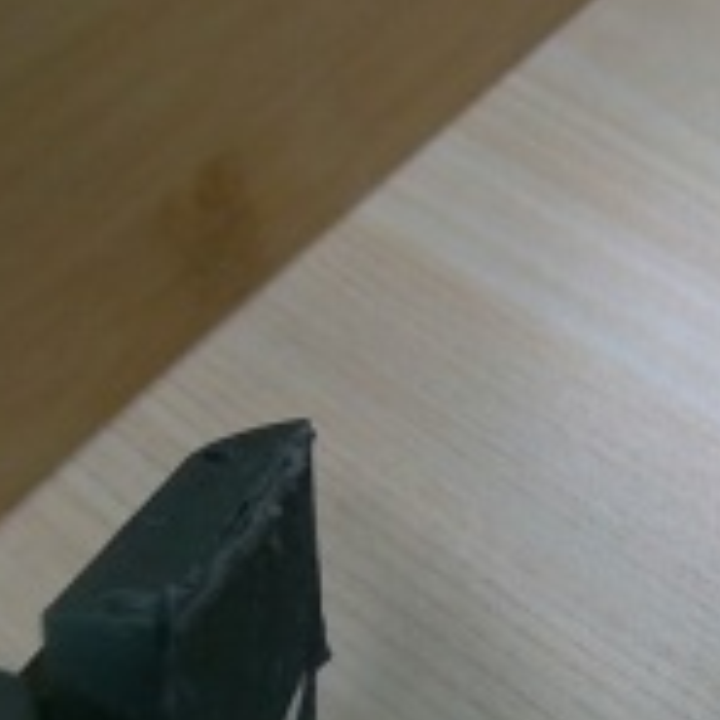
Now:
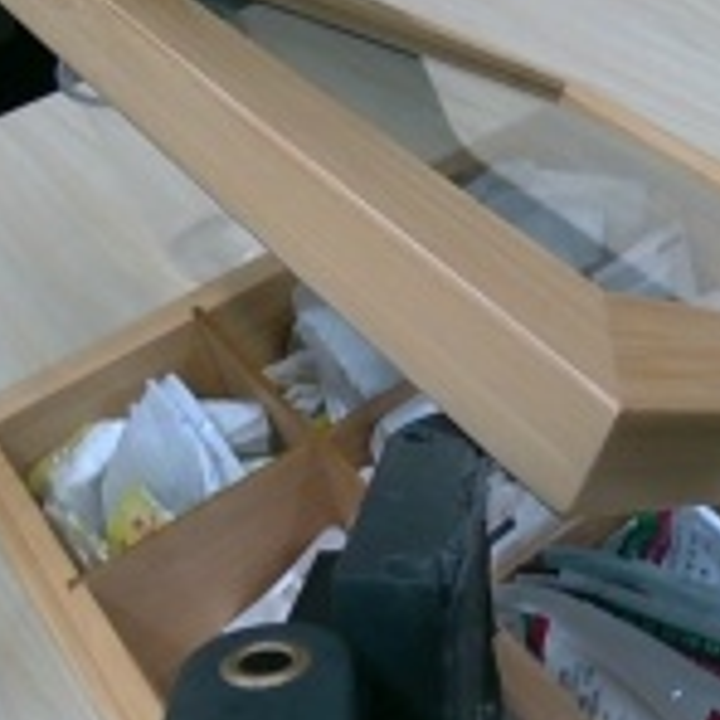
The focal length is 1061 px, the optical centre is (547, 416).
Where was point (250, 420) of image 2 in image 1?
out of view
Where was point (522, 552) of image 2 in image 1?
out of view
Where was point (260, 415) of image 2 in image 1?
out of view
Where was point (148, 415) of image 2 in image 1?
out of view
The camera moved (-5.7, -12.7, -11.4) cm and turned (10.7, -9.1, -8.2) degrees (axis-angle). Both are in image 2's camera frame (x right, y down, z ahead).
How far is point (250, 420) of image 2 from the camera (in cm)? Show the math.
Match in image 1: out of view, so can't triangulate
Depth ≈ 30.0 cm
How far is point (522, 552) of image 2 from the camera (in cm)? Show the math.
Match in image 1: out of view, so can't triangulate
Depth ≈ 25.2 cm
